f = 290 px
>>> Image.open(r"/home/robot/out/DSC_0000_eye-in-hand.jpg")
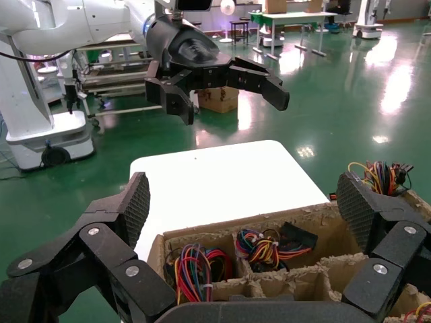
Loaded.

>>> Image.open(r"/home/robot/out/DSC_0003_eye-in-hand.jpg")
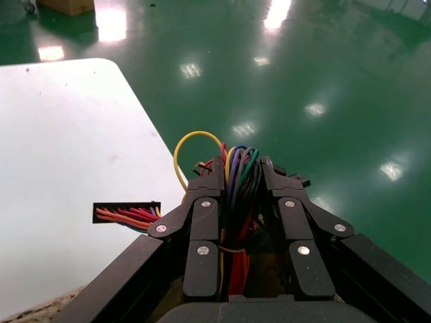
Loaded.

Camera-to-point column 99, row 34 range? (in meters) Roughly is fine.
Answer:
2.2 metres.
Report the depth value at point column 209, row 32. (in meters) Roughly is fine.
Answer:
2.6 metres.
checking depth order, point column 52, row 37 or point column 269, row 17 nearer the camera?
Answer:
Point column 52, row 37.
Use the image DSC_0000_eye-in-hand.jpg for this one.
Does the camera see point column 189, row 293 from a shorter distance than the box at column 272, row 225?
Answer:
Yes.
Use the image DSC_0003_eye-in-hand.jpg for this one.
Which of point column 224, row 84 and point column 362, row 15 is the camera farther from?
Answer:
Point column 362, row 15.
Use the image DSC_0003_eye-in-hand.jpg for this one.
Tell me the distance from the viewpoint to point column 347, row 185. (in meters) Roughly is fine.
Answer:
1.6 metres.
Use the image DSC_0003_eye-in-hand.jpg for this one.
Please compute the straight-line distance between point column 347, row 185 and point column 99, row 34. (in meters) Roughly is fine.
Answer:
2.0 metres.
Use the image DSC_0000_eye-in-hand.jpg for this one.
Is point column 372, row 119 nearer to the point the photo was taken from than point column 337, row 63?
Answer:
Yes.
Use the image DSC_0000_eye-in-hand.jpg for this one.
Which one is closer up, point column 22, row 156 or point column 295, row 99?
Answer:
Point column 22, row 156.
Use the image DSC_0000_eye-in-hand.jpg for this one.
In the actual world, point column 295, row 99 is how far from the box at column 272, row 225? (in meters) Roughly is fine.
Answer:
3.2 metres.
